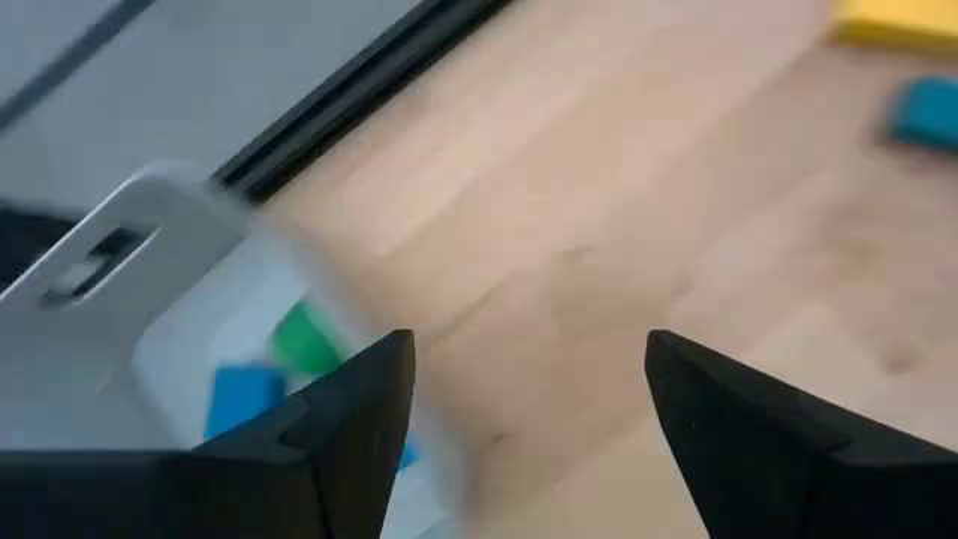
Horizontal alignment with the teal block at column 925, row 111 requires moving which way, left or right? Right.
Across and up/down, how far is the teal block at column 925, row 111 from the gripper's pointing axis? Right 17.9 centimeters / up 5.1 centimeters.
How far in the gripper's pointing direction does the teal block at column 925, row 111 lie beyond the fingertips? 12.2 centimeters.
